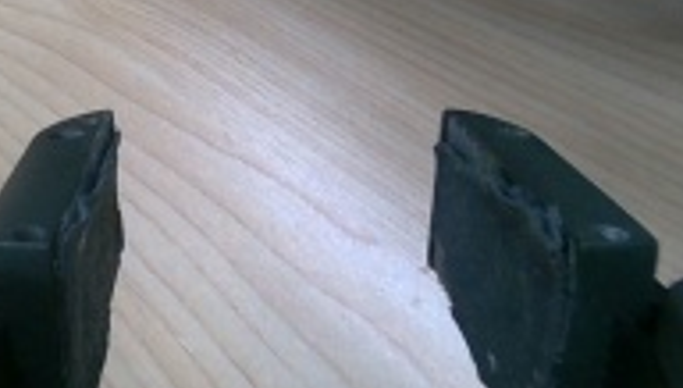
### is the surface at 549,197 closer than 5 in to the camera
Yes

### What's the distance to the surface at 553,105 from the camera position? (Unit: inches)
7.8 in

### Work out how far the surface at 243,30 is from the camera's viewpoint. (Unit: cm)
22.6 cm

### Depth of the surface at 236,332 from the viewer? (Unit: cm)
18.4 cm

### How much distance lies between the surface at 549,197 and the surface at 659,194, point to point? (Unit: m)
0.111 m

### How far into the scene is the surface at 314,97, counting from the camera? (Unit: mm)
211 mm

